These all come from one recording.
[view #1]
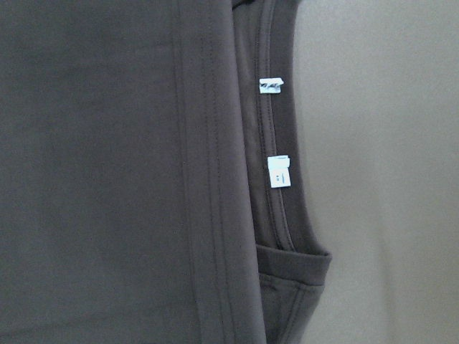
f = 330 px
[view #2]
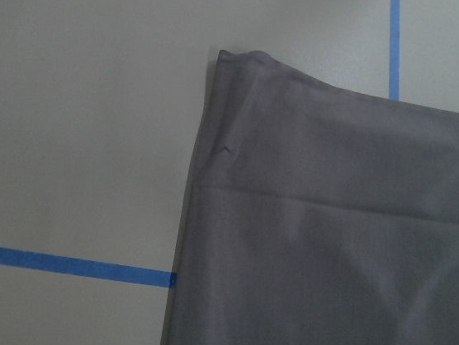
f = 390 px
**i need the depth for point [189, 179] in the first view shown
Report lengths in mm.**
Around 208 millimeters.

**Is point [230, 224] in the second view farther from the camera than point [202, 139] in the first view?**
Yes.

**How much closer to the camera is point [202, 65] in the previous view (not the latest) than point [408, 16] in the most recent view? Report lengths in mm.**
160 millimeters.

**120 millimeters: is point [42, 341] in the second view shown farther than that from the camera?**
Yes.

